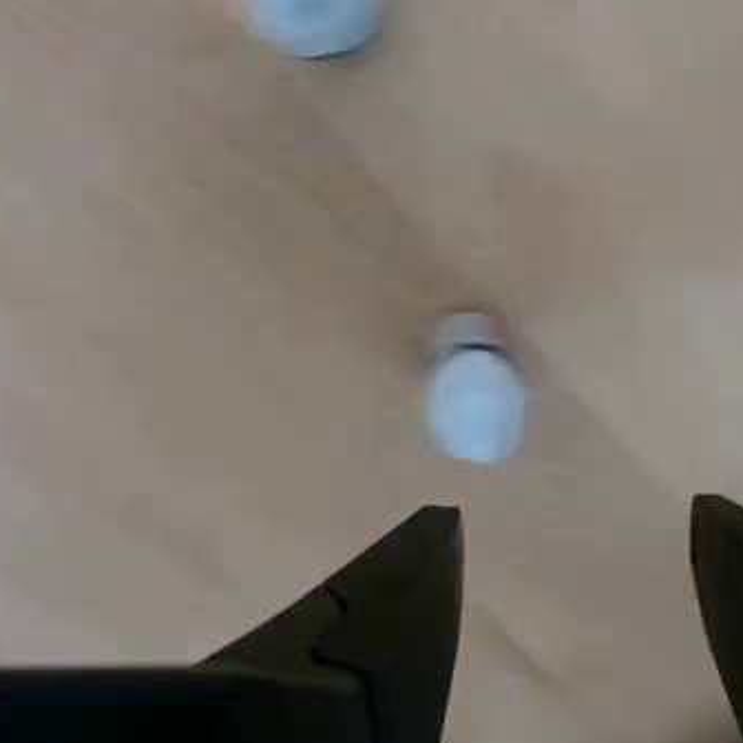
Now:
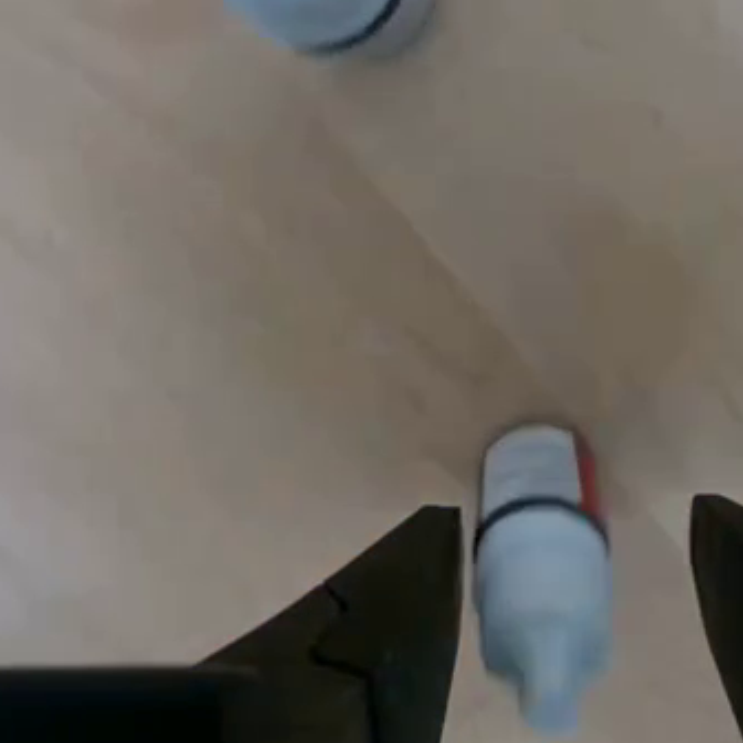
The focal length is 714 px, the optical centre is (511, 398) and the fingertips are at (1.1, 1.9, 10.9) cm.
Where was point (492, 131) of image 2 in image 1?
[430, 109]
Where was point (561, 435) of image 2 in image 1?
[491, 318]
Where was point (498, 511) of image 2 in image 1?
[447, 356]
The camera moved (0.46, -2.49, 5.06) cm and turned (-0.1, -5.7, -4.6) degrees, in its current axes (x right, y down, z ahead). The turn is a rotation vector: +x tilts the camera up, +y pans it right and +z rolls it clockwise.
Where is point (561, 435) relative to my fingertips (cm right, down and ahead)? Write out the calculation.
Match in image 1: (491, 318)
Lens distortion: small
Without the rotation = (491, 318) rotated by (0.1, 5.7, 4.6) degrees = (569, 318)
Disparity in y = 318 - 435 = -117 px
Pixels from centre = 318 - 398 = -80 px
Depth = (focal length * move down - pixels from centre * move ahead) / disparity = (714 * (-2.49) - (-80) * 5.06) / (-117) = (-1777.86 - (-404.8)) / (-117) = -1373.06 / (-117) = 11.7 cm
Right of the camera = (x - centre x) * depth / focal length = (561 - 511) * 11.7 / 714 = 0.8 cm
Down from the camera = (y - centre y) * depth / focal length = (435 - 398) * 11.7 / 714 = 0.6 cm
Offset = (right, down, depth) - fingertips = (0.8, 0.6, 11.7) - (1.1, 1.9, 10.9) = (-0.3, -1.3, 0.8) cm
Is that point where the fingertips would close? maybe
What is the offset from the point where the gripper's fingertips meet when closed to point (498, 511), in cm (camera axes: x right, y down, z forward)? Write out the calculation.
Match in image 1: (447, 356)
Lens distortion: small
Without the rotation = (447, 356) rotated by (0.1, 5.7, 4.6) degrees = (522, 353)
Disparity in y = 353 - 511 = -158 px
Pixels from centre = 353 - 398 = -45 px
Depth = (focal length * move down - pixels from centre * move ahead) / disparity = (714 * (-2.49) - (-45) * 5.06) / (-158) = (-1777.86 - (-227.7)) / (-158) = -1550.16 / (-158) = 9.8 cm
Right of the camera = (x - centre x) * depth / focal length = (498 - 511) * 9.8 / 714 = -0.2 cm
Down from the camera = (y - centre y) * depth / focal length = (511 - 398) * 9.8 / 714 = 1.6 cm
Offset = (right, down, depth) - fingertips = (-0.2, 1.6, 9.8) - (1.1, 1.9, 10.9) = (-1.3, -0.3, -1.1) cm
Is that point where the fingertips would close? yes
